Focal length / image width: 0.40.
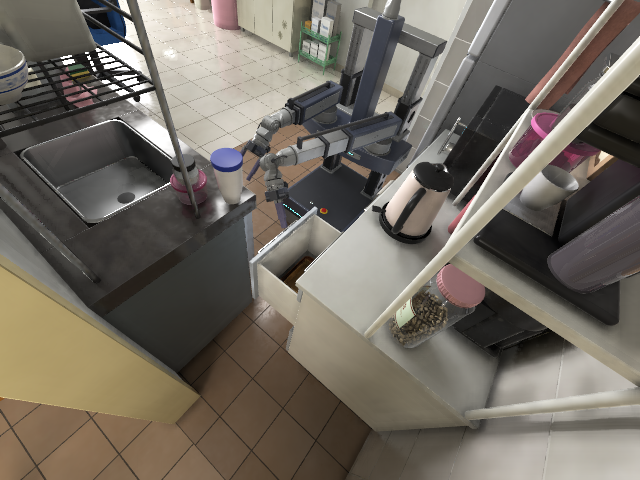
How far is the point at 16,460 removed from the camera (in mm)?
1058

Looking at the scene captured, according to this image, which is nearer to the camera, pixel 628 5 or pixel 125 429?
pixel 628 5

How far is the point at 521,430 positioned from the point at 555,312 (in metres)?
0.309

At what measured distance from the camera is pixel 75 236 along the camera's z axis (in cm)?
75.4

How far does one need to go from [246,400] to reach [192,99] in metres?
2.656

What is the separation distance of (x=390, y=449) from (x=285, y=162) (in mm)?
1101

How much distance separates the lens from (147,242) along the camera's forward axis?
0.778 m

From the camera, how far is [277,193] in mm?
1010

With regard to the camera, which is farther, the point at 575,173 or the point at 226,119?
the point at 226,119

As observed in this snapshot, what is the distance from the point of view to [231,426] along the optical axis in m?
1.224

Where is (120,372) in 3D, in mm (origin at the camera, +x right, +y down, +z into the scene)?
(-461, 306, 634)

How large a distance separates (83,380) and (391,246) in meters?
0.820

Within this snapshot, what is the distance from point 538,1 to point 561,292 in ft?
3.906

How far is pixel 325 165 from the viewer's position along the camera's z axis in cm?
192.2

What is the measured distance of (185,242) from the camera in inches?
31.49

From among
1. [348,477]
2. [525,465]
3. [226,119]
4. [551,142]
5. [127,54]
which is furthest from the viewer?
[127,54]

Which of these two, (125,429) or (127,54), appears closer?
(125,429)

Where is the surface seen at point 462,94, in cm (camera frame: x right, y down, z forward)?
(66.6, -68.1, 128.3)

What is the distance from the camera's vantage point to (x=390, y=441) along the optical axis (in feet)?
3.332

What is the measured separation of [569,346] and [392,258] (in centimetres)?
44.0

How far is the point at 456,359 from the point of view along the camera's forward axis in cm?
70.1

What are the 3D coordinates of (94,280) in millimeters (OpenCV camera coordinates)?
(-556, 100, 677)

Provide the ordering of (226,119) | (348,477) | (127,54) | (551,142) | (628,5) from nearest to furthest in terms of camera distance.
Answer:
(551,142) < (628,5) < (348,477) < (226,119) < (127,54)
